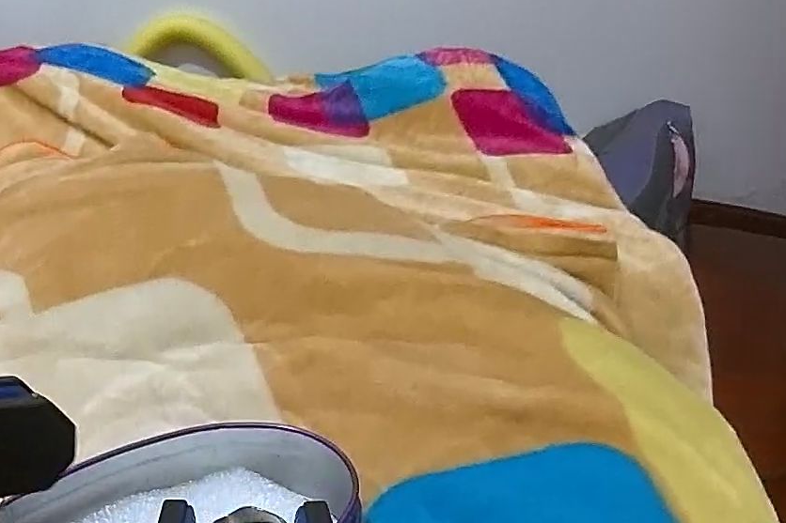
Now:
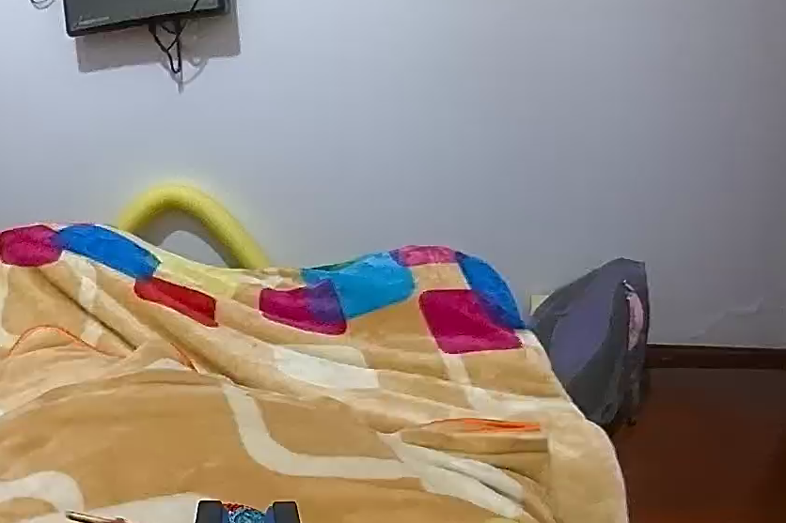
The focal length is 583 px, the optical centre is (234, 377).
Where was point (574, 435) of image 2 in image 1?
[644, 245]
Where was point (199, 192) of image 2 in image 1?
[205, 22]
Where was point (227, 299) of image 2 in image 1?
[232, 104]
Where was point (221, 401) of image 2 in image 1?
[211, 176]
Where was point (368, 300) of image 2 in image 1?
[392, 100]
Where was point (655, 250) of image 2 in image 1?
[697, 100]
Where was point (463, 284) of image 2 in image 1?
[501, 84]
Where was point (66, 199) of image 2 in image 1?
[62, 42]
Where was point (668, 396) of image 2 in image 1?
[710, 254]
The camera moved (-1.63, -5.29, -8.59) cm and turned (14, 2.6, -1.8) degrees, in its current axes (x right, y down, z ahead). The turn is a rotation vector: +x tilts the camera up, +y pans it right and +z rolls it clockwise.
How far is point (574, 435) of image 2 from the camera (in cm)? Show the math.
Same point in image 1: (644, 245)
Lens distortion: too large to triangulate
Depth ~ 45.9 cm
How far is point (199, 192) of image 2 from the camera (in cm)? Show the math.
Same point in image 1: (205, 22)
Lens distortion: too large to triangulate
Depth ~ 140.1 cm
